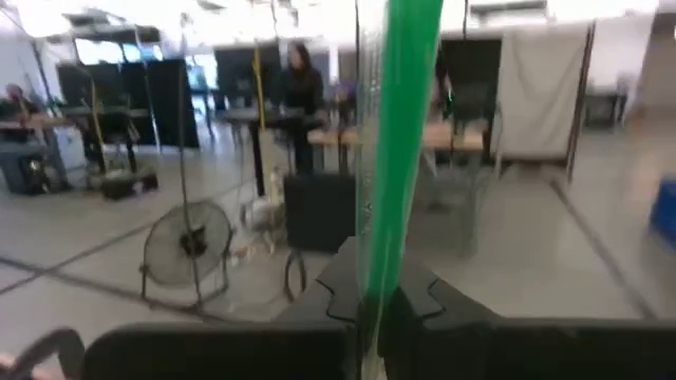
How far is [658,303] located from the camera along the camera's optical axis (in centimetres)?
193.5

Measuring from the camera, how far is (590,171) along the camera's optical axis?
446.6 centimetres

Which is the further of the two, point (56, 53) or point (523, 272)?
point (56, 53)

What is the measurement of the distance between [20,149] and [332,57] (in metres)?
3.552

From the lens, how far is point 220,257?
6.759ft

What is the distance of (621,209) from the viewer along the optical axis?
3249mm

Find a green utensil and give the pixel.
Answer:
(401,127)

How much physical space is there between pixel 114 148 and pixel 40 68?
1248 millimetres

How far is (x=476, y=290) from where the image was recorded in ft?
6.831

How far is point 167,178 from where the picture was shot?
4.362 meters

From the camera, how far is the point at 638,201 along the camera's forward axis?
342.5 cm

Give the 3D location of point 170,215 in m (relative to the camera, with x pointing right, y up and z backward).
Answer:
(-0.900, -0.131, -1.876)

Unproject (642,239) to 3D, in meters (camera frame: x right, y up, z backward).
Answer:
(2.445, -0.373, -2.694)

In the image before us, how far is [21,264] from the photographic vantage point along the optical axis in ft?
8.002

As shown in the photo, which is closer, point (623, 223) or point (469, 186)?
point (469, 186)

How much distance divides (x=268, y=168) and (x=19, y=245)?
6.730ft

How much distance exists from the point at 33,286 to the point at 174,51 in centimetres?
297.1

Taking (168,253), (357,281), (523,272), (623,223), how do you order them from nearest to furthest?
(357,281), (168,253), (523,272), (623,223)
